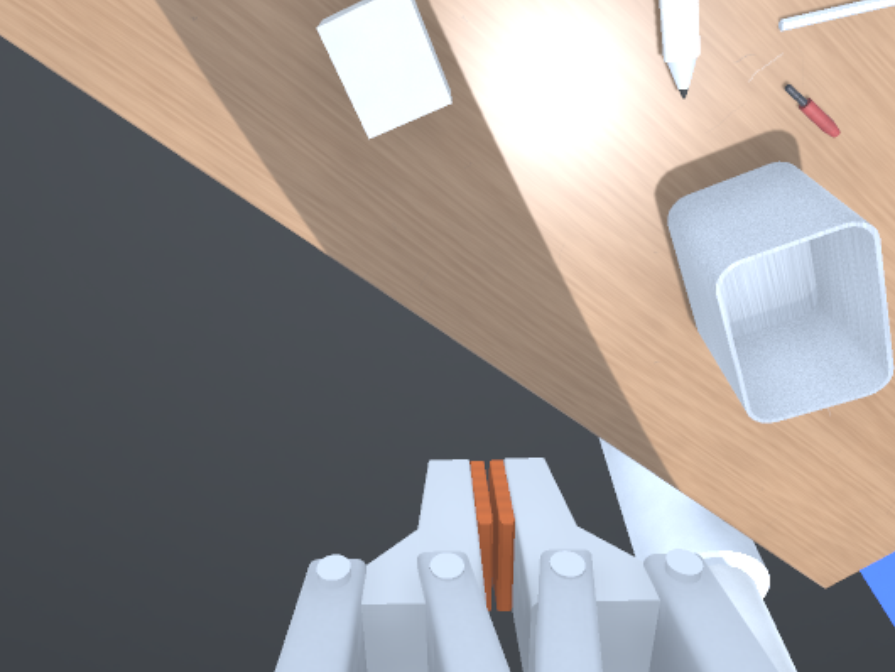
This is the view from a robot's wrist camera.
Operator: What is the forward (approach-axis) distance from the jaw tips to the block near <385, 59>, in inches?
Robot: 9 in
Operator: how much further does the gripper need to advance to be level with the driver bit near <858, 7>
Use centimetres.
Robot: 25 cm
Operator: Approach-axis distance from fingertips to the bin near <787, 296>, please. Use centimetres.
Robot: 27 cm
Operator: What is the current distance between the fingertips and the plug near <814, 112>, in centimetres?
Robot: 32 cm
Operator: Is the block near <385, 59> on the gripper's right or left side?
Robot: Left
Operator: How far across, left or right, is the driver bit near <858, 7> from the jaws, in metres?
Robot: Right 0.19 m
